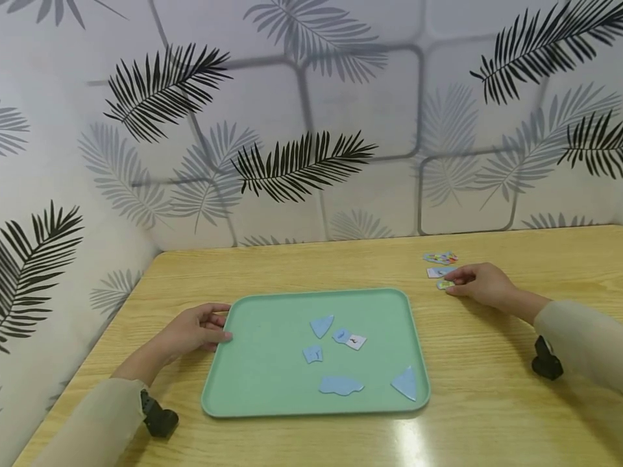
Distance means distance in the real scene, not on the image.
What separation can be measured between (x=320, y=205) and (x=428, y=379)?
1.305 ft

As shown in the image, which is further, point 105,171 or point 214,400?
point 105,171

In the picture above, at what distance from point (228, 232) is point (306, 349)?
351 mm

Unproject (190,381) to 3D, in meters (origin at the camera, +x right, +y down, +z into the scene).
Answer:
(-0.176, 0.240, 0.500)

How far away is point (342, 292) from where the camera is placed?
1.937ft

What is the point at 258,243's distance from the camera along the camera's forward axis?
0.748 m

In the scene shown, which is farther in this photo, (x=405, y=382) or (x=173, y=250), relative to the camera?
(x=173, y=250)

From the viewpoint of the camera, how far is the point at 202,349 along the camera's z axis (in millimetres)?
537

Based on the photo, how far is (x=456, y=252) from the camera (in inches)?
25.42

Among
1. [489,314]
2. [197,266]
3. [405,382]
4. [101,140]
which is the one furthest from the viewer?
[197,266]

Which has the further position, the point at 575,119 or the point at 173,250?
the point at 173,250

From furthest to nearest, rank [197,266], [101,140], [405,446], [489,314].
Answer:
[197,266], [101,140], [489,314], [405,446]

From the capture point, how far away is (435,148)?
1.943ft

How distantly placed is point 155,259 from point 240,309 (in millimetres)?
300

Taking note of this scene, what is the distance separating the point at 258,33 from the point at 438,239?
0.519 metres

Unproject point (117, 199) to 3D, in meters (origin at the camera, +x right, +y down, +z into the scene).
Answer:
(-0.369, -0.071, 0.664)

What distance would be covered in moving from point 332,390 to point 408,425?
0.105m

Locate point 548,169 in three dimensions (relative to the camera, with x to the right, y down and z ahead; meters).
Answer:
(0.445, -0.132, 0.605)

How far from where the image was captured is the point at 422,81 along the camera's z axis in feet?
1.747

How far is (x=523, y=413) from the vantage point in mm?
395

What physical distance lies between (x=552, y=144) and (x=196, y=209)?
68.9 centimetres

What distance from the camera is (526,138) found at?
0.572m

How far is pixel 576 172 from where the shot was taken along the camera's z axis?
0.600 meters
